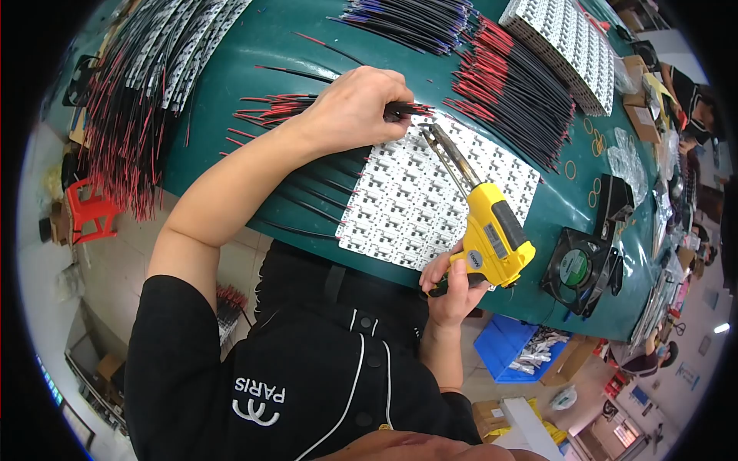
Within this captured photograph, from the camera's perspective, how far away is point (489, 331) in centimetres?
134.7

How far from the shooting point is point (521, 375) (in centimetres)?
123.6

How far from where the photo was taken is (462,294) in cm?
21.8

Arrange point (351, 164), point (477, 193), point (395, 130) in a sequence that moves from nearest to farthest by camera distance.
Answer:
1. point (477, 193)
2. point (395, 130)
3. point (351, 164)

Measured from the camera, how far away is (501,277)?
0.610 ft

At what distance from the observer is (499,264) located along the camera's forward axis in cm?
18.5

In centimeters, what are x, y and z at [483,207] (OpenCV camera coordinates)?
(9.0, -2.4, 18.8)

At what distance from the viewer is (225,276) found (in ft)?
3.802

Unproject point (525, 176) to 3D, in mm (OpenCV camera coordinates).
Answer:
(212, -86, 286)

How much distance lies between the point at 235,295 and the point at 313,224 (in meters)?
1.179

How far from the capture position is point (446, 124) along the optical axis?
0.257 m

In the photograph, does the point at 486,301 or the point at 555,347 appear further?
the point at 555,347

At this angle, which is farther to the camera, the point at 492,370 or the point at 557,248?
the point at 492,370

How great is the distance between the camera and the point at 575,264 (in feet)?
0.906

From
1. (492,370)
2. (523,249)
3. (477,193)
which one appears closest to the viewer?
(523,249)

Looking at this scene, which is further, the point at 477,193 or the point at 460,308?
the point at 460,308

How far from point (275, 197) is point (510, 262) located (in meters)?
0.265

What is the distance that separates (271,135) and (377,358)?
0.766 feet

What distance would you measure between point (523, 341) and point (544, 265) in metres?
1.013

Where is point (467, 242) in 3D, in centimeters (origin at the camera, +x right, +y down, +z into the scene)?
(8.5, 0.6, 21.4)

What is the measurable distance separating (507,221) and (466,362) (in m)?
1.659

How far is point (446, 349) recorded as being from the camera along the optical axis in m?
0.287

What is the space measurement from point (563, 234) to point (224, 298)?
1431 mm
